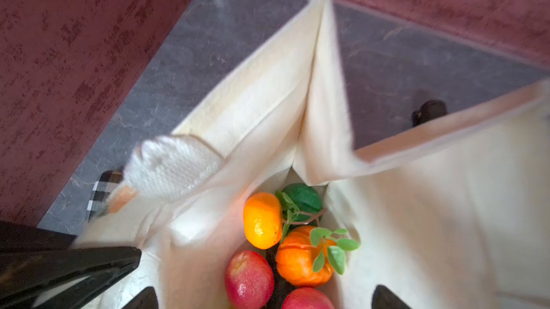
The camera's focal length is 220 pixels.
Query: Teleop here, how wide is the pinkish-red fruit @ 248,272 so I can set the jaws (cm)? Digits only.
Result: 5.6
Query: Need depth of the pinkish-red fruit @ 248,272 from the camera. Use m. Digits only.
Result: 0.250
